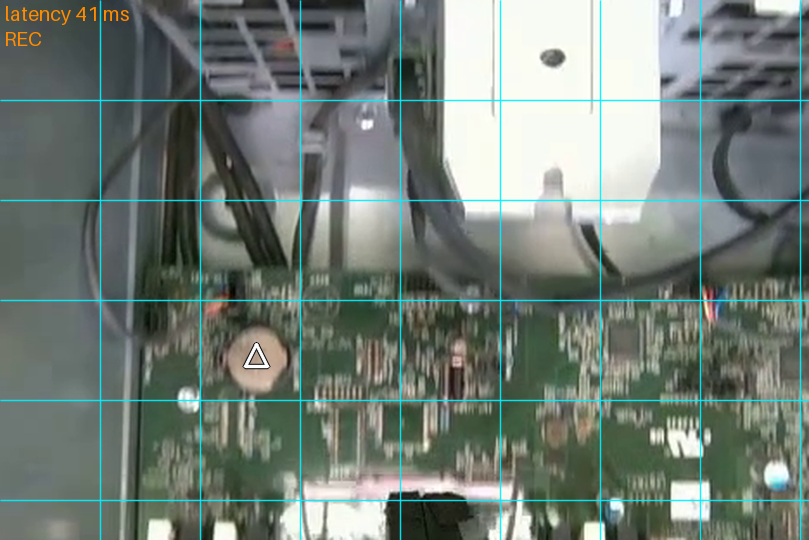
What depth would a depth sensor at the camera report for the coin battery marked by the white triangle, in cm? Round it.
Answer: approximately 23 cm
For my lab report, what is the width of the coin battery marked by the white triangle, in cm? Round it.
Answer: approximately 2 cm
